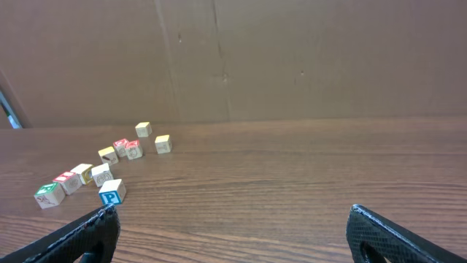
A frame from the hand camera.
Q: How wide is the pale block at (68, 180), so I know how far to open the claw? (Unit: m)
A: around 0.041 meters
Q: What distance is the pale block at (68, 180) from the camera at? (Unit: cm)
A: around 43.5 centimeters
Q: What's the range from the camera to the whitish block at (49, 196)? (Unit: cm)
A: around 40.5 centimeters
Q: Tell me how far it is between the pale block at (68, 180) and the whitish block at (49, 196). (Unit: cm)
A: around 4.0 centimeters
